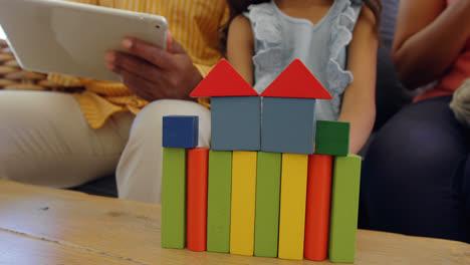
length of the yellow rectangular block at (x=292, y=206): 121 millimeters
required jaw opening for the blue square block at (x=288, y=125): 60 millimeters
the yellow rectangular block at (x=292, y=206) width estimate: 28 millimeters
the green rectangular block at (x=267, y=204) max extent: 121 millimeters
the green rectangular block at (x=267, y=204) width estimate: 26 millimeters
